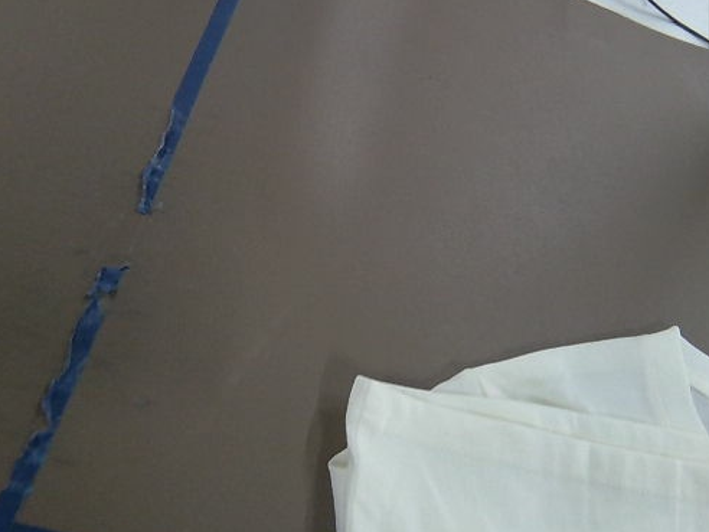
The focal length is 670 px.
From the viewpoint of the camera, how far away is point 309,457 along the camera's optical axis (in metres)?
0.292

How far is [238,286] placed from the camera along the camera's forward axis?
313mm

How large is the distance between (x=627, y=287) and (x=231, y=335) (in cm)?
22.1

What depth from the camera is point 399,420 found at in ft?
1.002

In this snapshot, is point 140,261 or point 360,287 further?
point 360,287

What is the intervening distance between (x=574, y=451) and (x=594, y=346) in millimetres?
59

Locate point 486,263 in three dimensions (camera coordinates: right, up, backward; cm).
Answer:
(7.0, 0.2, -35.3)

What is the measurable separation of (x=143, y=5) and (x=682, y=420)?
359 millimetres

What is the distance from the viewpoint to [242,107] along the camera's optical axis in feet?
1.147

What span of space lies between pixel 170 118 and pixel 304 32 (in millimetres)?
96

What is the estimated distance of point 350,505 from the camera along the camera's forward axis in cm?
28.7

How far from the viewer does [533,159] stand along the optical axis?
0.389 metres

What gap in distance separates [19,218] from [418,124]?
20.6 centimetres

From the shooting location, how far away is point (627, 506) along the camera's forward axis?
321 millimetres

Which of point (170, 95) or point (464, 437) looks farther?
point (170, 95)

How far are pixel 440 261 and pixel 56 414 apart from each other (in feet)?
0.622

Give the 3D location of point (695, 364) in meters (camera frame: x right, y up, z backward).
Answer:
(0.190, -0.055, -0.364)

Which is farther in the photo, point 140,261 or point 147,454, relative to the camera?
point 140,261

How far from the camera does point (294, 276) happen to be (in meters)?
0.322

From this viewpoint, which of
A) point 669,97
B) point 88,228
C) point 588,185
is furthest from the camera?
point 669,97

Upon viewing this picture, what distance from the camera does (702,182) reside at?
1.375 ft

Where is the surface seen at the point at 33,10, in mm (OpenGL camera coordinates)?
(-158, 126, -339)

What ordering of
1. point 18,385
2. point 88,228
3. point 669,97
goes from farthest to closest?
point 669,97 > point 88,228 > point 18,385
